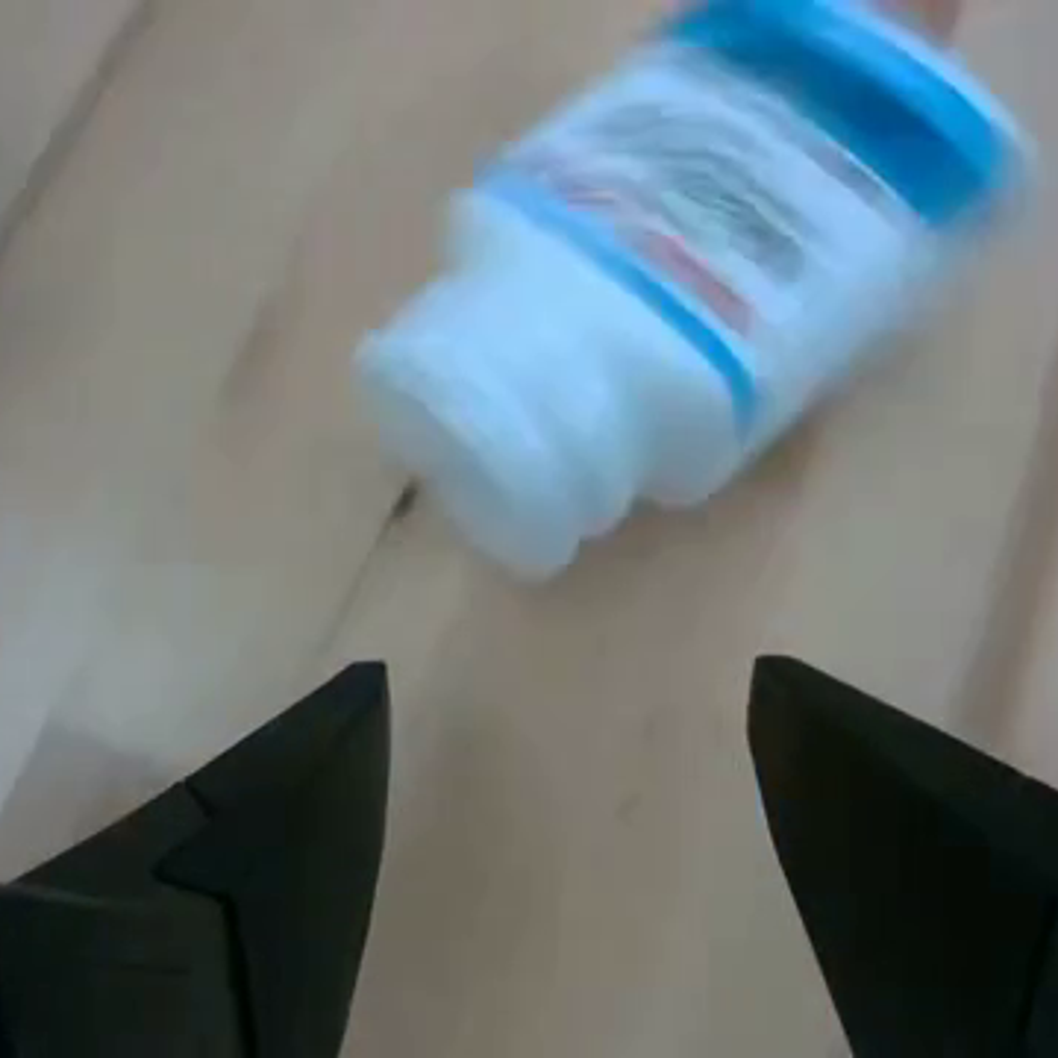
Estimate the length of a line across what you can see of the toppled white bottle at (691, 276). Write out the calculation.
Physical span ≈ 5.0 cm
Edges: (546, 117), (810, 406)
Span in the image = √((810 − 546)² + (406 − 117)²) = 391 px
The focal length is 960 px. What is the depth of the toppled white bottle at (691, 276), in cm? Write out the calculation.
Depth = focal length × physical span / span in the image = 960 × 5.0 / 391 = 12.3 cm
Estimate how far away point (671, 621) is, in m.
0.144
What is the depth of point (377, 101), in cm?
15.8
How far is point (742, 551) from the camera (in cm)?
14.7
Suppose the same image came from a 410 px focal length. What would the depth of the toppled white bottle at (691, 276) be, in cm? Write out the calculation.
Depth = focal length × physical span / span in the image = 410 × 5.0 / 391 = 5.2 cm
